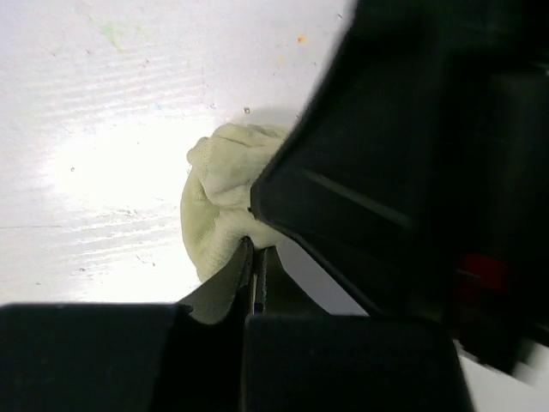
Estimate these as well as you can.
measured depth of the cream sock at pixel (219, 206) (inches) ... 5.9
the surface at (65, 373)-to-surface at (135, 149) depth gap (inches) ... 5.2
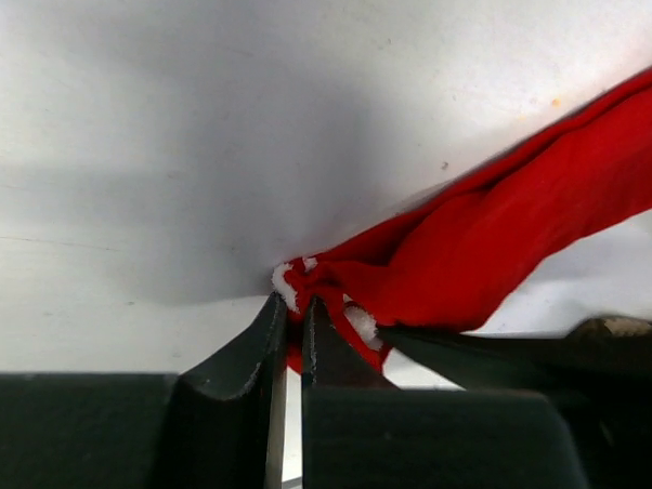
measured depth of the surface at (396, 340) (inches) ... 7.2
the surface at (182, 58)-to-surface at (570, 281) depth gap (inches) ... 7.1
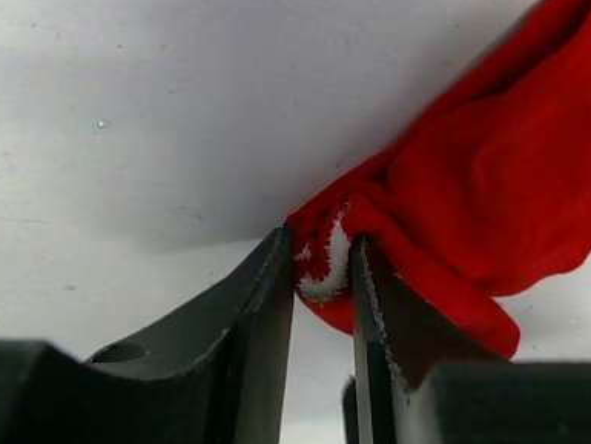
measured depth of the surface at (530, 189) (inches) ... 6.0
the surface at (387, 231)-to-surface at (585, 352) depth gap (inches) ... 5.4
